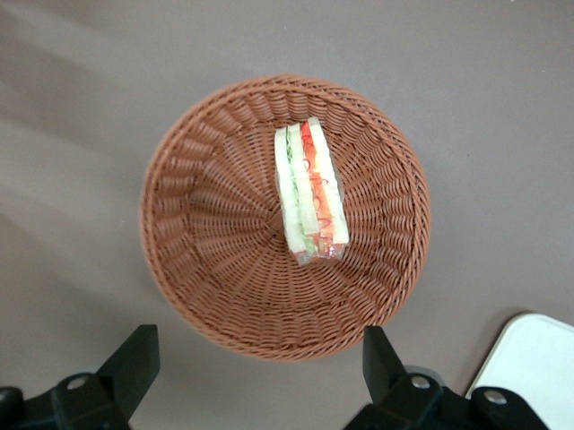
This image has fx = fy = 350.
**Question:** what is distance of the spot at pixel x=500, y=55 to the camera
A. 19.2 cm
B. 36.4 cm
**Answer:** B.

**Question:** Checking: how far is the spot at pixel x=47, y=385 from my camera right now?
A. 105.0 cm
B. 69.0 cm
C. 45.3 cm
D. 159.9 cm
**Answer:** C.

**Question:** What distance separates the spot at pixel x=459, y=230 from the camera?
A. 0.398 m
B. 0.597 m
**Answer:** A.

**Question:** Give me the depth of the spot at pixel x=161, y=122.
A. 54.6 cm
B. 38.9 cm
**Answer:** B.

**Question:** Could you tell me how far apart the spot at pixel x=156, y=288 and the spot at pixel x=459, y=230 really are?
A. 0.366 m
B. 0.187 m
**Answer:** A.

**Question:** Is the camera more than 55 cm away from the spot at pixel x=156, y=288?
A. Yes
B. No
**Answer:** B.

